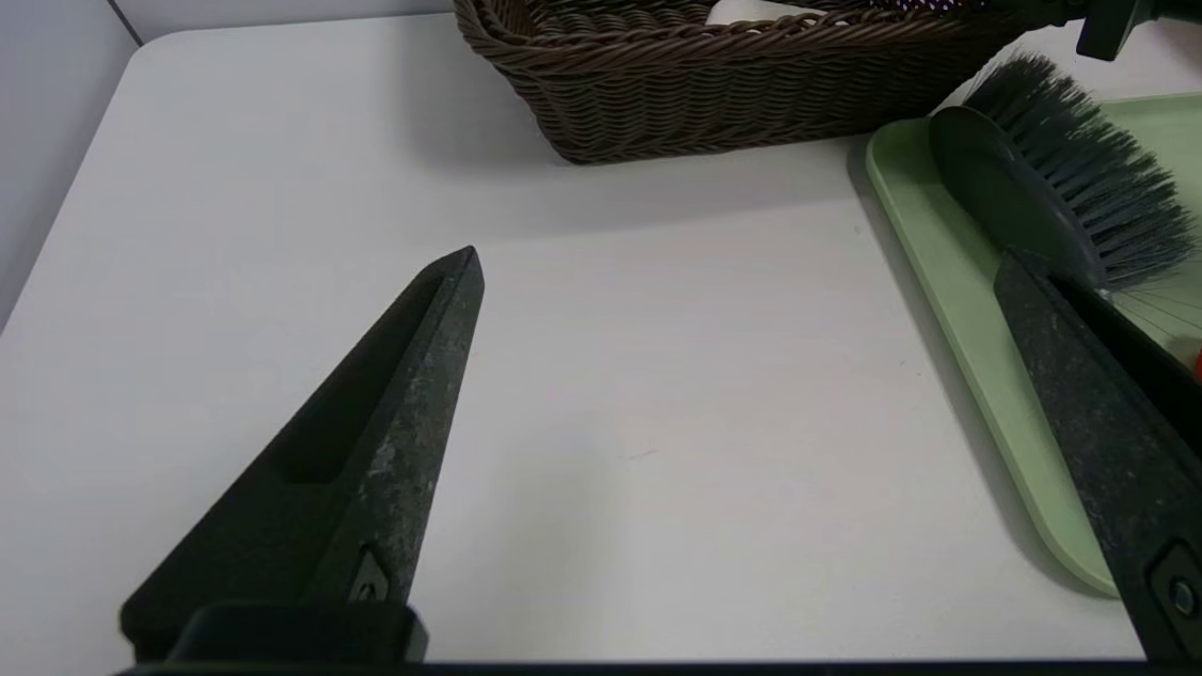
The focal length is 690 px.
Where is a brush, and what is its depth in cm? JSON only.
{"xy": [1050, 175], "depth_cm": 32.8}
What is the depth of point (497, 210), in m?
0.36
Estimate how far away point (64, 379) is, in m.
0.30
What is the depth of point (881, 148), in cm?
38.9
